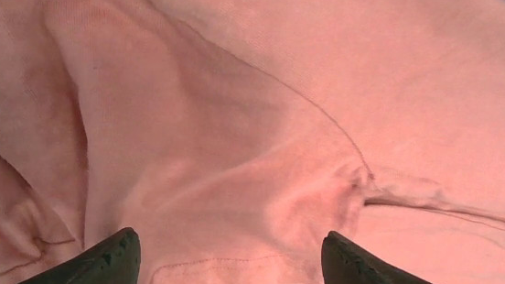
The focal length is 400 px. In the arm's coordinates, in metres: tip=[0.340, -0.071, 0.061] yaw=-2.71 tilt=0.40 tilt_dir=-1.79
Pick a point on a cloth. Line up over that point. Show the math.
Cloth: at (238, 109)
Spot straight below the gripper: (210, 188)
Error right in the picture: about 0.012 m
Error up in the picture: about 0.036 m
Picture right, in the arm's axes = (cos(yaw), sin(yaw)) = (cos(-2.71), sin(-2.71)) = (-0.908, -0.418)
Picture up, in the arm's axes = (-sin(yaw), cos(yaw)) = (0.418, -0.908)
Move = error right * picture right + error up * picture up = 0.012 * (-0.908, -0.418) + 0.036 * (0.418, -0.908) = (0.004, -0.038) m
Target = tip + move = (0.340, -0.071) + (0.004, -0.038) = (0.344, -0.109) m
Distance to move = sqrt(0.004^2 + (-0.038)^2) = 0.038 m
Lined up already (within 0.02 m)? 0.038 >= 0.02, so no
